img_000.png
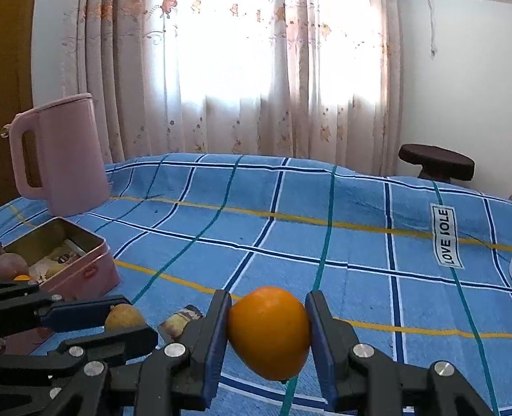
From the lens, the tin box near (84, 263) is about 8.5 inches away.
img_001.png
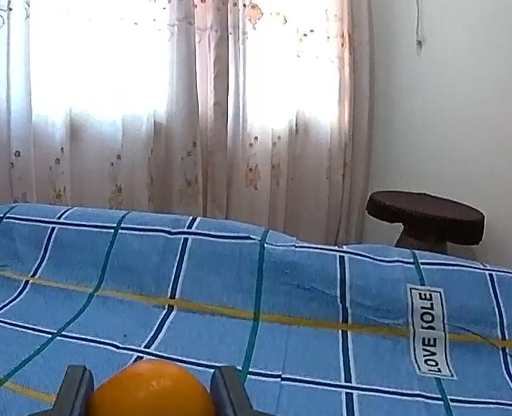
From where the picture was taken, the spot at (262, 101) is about 71.2 inches away.
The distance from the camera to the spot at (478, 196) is 86.3 inches.
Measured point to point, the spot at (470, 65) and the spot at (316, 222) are 49.9 inches apart.
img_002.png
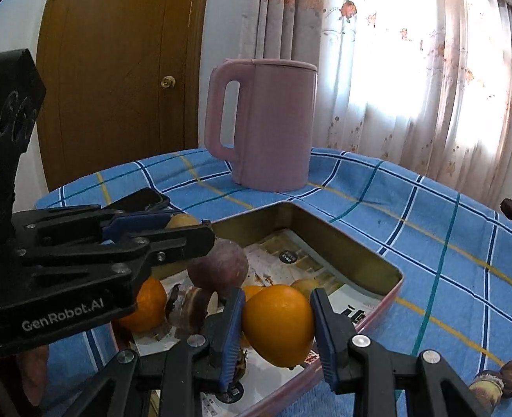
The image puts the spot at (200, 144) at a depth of 40.9 inches.
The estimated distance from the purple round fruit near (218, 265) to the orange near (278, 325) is 3.3 inches.
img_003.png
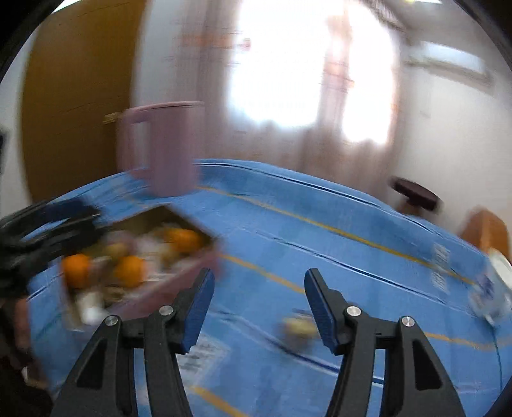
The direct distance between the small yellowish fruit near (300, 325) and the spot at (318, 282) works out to 3.3 inches.
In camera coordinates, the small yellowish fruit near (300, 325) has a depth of 6.1 inches.
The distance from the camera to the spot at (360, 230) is 12.8 inches.
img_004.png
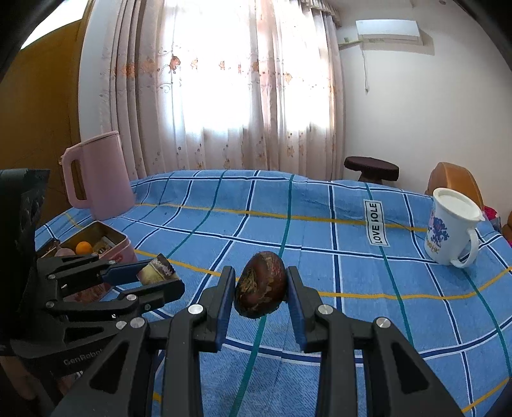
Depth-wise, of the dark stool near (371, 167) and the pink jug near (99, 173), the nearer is the pink jug.
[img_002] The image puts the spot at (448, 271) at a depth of 8.5 inches.
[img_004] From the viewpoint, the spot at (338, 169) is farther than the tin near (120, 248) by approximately 78.0 inches.
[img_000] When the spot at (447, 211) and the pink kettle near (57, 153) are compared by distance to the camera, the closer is the spot at (447, 211).
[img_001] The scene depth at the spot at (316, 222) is 86.7 inches.
